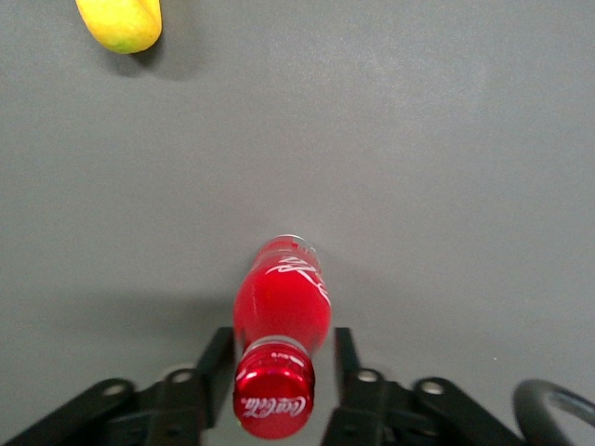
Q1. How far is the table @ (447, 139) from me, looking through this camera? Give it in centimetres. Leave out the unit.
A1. 28.5

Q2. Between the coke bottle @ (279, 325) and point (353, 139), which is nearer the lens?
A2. coke bottle @ (279, 325)

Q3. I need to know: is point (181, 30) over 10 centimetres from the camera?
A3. yes

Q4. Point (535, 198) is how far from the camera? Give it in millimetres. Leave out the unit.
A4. 294

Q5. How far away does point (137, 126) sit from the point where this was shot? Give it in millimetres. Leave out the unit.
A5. 273

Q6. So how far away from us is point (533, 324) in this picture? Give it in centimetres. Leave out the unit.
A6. 30.9

